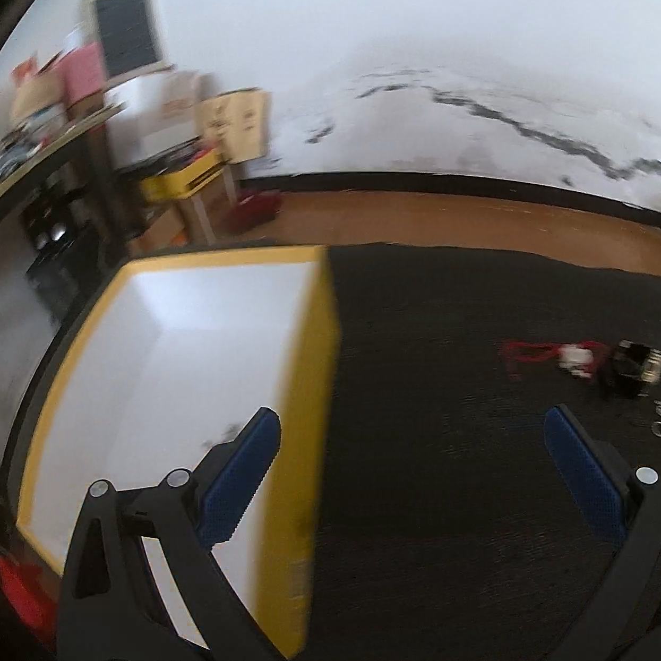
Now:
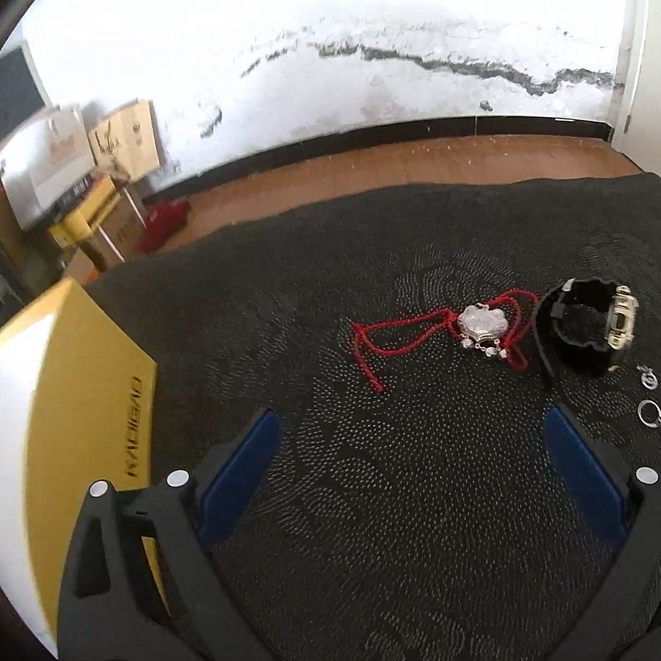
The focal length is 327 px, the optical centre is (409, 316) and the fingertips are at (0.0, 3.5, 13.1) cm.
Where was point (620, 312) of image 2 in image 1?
[652, 362]
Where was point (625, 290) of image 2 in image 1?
[659, 352]
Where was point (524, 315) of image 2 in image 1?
[598, 355]
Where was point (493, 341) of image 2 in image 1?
[581, 366]
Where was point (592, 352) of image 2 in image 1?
[631, 381]
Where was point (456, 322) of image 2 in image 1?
[559, 352]
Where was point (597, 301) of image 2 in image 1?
[640, 356]
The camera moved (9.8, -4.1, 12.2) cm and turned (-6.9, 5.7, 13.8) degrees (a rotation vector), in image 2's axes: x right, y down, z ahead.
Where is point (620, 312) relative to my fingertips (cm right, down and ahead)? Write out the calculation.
Match in image 1: (652, 362)
Lens distortion: too large to triangulate
Depth by eye ≈ 16.1 cm
Right of the camera ≈ 12.3 cm
Down from the camera ≈ -0.2 cm
Offset = (right, down, depth) - fingertips = (12.3, -0.2, 16.1) - (0.0, 3.5, 13.1) = (12.3, -3.7, 3.0) cm
If I closed now, would that point be between the fingertips? no
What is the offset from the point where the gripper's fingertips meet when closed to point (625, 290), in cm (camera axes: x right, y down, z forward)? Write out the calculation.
Match in image 1: (659, 352)
Lens distortion: too large to triangulate
Depth by eye ≈ 17.7 cm
Right of the camera ≈ 13.9 cm
Down from the camera ≈ -1.7 cm
Offset = (right, down, depth) - fingertips = (13.9, -1.7, 17.7) - (0.0, 3.5, 13.1) = (13.9, -5.2, 4.6) cm
If I closed now, would that point be between the fingertips? no
